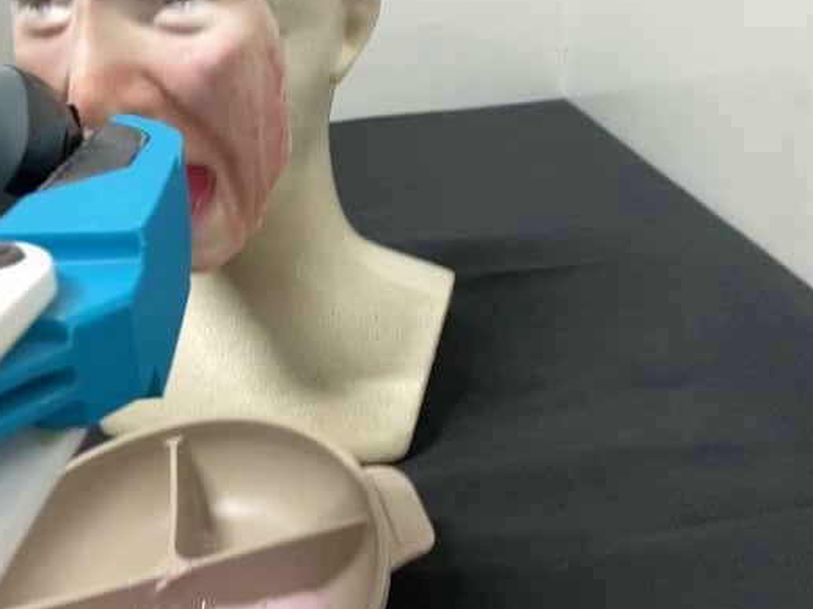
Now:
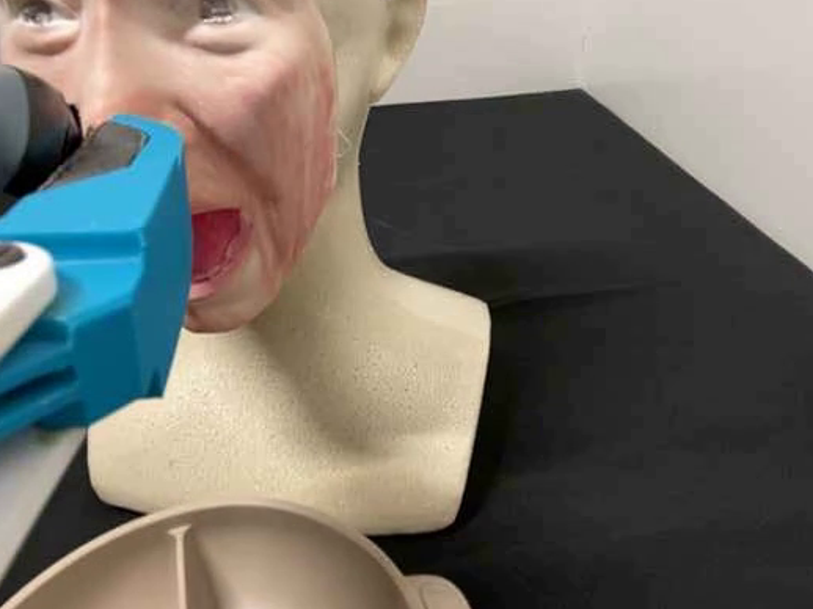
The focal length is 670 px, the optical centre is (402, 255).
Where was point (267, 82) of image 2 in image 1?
[219, 57]
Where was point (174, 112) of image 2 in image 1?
[143, 80]
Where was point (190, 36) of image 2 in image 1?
[157, 20]
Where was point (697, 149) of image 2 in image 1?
[667, 141]
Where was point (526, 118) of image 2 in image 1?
[515, 119]
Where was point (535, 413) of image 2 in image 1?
[491, 367]
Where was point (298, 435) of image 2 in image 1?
[272, 376]
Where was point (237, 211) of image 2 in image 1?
[204, 169]
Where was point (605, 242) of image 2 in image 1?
[574, 225]
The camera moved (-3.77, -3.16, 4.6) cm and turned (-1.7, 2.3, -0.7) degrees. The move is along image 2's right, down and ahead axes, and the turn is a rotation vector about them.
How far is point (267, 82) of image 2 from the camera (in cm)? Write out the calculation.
Same point in image 1: (219, 57)
Lens distortion: small
Corrected for the turn = (219, 57) rotated by (1.7, -2.3, 0.7) degrees = (191, 30)
Parallax in x = 191 - 267 = -76 px
Pixels from centre = 191 - 402 = -211 px
Depth = (focal length * move right - pixels from centre * move ahead) / parallax = (670 * (-3.77) - (-211) * 4.6) / (-76) = (-2525.9 - (-970.6)) / (-76) = -1555.3 / (-76) = 20.5 cm
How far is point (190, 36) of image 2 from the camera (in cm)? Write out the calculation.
Same point in image 1: (157, 20)
Lens distortion: small
Corrected for the turn = (157, 20) rotated by (1.7, -2.3, 0.7) degrees = (126, -10)
Parallax in x = 126 - 190 = -64 px
Pixels from centre = 126 - 402 = -276 px
Depth = (focal length * move right - pixels from centre * move ahead) / parallax = (670 * (-3.77) - (-276) * 4.6) / (-64) = (-2525.9 - (-1269.6)) / (-64) = -1256.3 / (-64) = 19.6 cm
